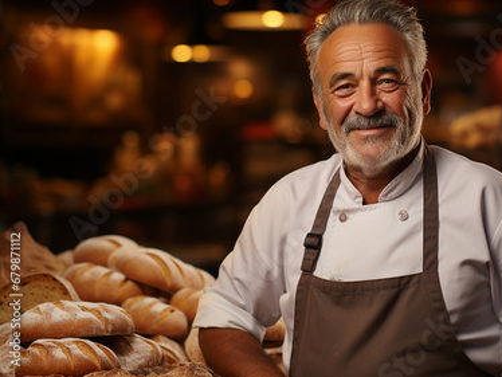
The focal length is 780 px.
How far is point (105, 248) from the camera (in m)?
1.905
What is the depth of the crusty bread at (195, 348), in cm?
176.3
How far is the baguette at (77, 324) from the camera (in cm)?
145.9
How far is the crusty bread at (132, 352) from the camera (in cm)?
152.7
